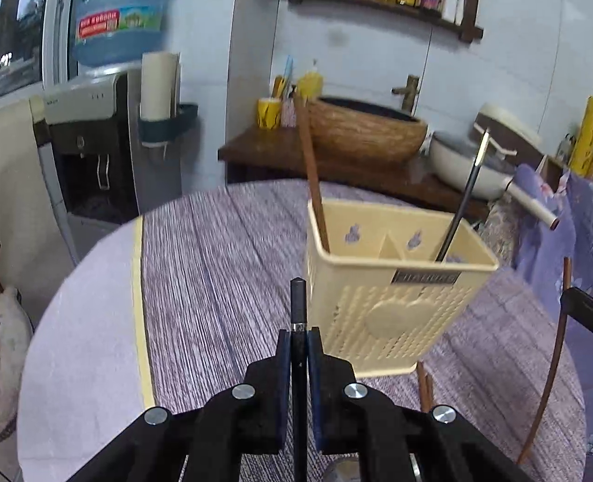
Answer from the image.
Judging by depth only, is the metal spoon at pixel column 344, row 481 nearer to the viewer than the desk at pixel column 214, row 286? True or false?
true
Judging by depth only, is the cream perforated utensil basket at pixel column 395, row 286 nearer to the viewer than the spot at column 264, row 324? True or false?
true
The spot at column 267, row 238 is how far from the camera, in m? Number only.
0.426
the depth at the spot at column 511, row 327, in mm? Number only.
326
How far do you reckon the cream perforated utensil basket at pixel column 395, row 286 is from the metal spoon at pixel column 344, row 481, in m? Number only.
0.168
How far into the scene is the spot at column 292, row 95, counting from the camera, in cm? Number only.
94.6
